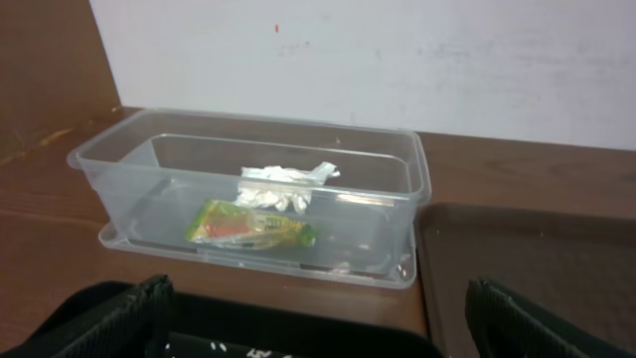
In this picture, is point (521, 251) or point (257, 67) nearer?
point (521, 251)

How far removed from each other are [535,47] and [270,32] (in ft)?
1.423

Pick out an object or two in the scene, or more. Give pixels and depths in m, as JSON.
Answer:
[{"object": "crumpled white tissue", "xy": [283, 184], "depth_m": 0.259}, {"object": "yellow-green snack wrapper", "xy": [249, 224], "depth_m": 0.296}]

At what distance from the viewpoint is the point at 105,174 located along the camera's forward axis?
0.292 meters

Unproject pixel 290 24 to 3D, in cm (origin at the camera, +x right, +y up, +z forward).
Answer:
(-5.1, 26.8, 55.3)

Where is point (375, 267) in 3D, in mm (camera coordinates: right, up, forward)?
(53, -83, 309)

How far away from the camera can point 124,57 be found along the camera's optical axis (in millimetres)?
641

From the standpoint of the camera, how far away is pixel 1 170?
18.48 inches

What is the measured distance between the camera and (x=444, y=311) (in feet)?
0.909

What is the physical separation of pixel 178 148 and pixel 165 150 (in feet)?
0.050

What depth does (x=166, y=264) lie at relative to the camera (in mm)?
322

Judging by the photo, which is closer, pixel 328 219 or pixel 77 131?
pixel 328 219

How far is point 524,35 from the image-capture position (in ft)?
1.634

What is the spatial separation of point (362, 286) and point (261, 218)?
114mm

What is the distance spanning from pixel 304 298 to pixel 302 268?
34mm

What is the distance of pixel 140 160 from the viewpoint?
1.194ft

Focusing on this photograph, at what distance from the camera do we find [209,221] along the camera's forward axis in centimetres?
30.0

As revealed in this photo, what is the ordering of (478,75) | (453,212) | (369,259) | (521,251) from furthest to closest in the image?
(478,75)
(453,212)
(521,251)
(369,259)
